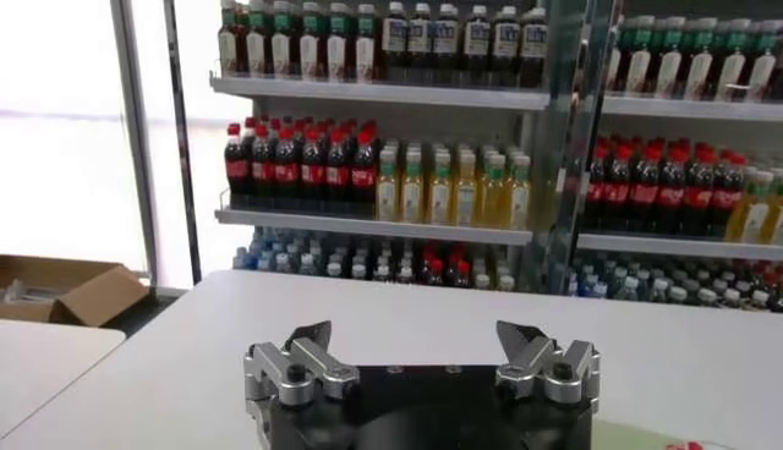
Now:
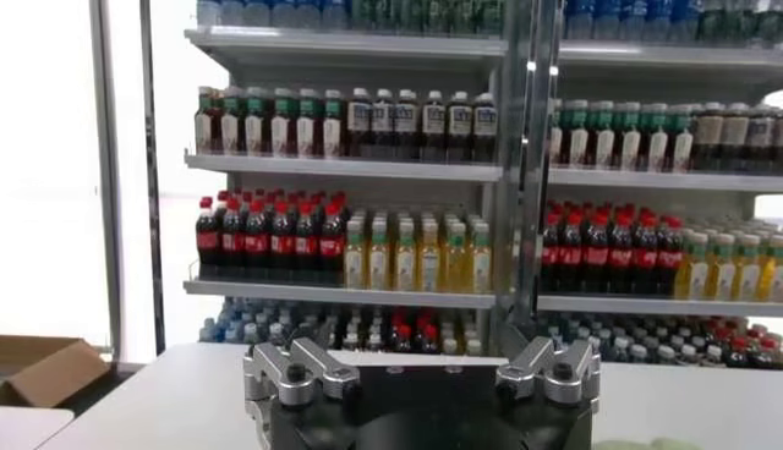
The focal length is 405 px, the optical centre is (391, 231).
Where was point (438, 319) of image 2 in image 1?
[470, 255]
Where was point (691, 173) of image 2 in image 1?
[766, 102]
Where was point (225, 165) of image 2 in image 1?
[252, 89]
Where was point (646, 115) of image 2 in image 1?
[722, 34]
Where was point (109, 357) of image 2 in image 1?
[147, 282]
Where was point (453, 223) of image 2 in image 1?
[491, 155]
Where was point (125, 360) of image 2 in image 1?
[163, 284]
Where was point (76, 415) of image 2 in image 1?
[125, 337]
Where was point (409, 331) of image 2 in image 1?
[441, 266]
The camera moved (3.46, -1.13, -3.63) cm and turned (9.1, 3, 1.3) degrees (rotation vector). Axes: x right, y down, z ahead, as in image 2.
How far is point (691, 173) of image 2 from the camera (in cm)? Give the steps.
Same point in image 1: (766, 102)
Lens distortion: small
With the camera's turn undone = (766, 102) rotated by (-9.1, -3, -1.3) degrees = (714, 167)
Disparity in x = 714 - 691 = 23 px
Pixels from centre = 714 - 391 = 323 px
Depth = (focal length * move right - pixels from centre * move ahead) / disparity = (405 * 3.46 - 323 * (-3.63)) / 23 = (1401.3 - (-1172.49)) / 23 = 2573.79 / 23 = 111.9 cm
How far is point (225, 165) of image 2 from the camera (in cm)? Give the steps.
Same point in image 1: (252, 89)
Lens distortion: small
With the camera's turn undone = (252, 89) rotated by (-9.1, -3, -1.3) degrees = (232, 159)
Disparity in x = 232 - 225 = 7 px, too small to triangulate
Depth ≈ 112.5 cm
